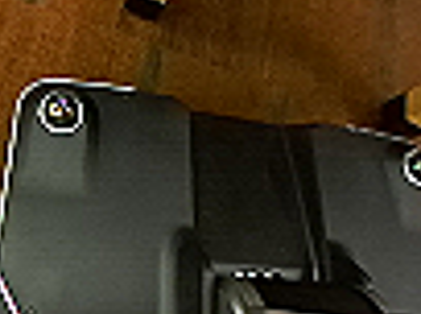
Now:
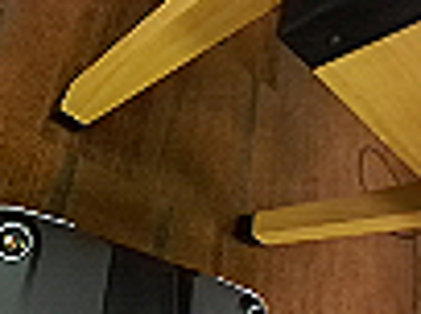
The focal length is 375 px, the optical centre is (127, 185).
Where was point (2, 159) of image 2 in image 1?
[78, 56]
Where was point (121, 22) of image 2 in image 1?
out of view
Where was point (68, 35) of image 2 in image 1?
out of view
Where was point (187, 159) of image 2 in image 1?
[302, 40]
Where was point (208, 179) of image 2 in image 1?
[333, 62]
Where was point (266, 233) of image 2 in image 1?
out of view
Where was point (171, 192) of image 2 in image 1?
[283, 80]
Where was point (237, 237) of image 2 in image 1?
[383, 130]
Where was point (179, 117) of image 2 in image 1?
out of view
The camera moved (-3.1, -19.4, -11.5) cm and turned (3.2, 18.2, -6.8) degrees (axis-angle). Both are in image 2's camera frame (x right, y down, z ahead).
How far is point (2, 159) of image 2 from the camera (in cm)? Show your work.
Same point in image 1: (78, 56)
Lens distortion: small
With the camera's turn undone = (78, 56) rotated by (-3.2, -18.2, 6.8) degrees = (-34, 56)
Shift in y = 56 − 159 = -103 px
Pixels from centre = 56 − 185 = -129 px
Depth = (focal length × move down − pixels from centre × move ahead) ÷ shift = (375 × (-19.4) − (-129) × (-11.5)) ÷ (-103) = (-7275 − 1483.5) ÷ (-103) = -8758.5 ÷ (-103) = 85.0 cm
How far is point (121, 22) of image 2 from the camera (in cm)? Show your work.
Same point in image 1: out of view, so can't triangulate
Estimated depth ≈ 113.7 cm
